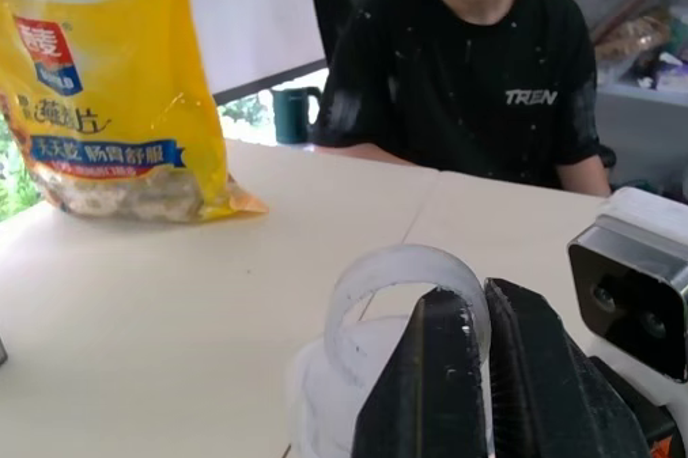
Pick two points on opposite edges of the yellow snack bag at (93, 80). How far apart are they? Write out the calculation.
True span: about 16.7 cm
Endpoints: (2, 110), (197, 46)
Span in pixels = sqrt((197 - 2)^2 + (110 - 46)^2) = 205 px
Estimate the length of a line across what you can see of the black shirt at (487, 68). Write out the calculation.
True span: about 44.6 cm
Endpoints: (340, 42), (594, 87)
Span in pixels = sqrt((594 - 340)^2 + (87 - 42)^2) = 258 px
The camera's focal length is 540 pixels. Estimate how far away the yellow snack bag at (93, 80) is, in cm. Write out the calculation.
Distance from the camera = focal length * true span / span in pixels = 540 * 16.7 / 205 = 44.0 cm
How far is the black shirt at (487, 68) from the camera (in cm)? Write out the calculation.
Distance from the camera = focal length * true span / span in pixels = 540 * 44.6 / 258 = 93.3 cm
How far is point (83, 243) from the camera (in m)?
0.470
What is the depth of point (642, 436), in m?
0.065
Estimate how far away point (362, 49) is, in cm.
86.9
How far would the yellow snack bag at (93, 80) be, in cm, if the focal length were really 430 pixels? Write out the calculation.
Distance from the camera = focal length * true span / span in pixels = 430 * 16.7 / 205 = 35.0 cm
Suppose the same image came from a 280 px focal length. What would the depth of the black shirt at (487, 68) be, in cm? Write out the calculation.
Distance from the camera = focal length * true span / span in pixels = 280 * 44.6 / 258 = 48.4 cm
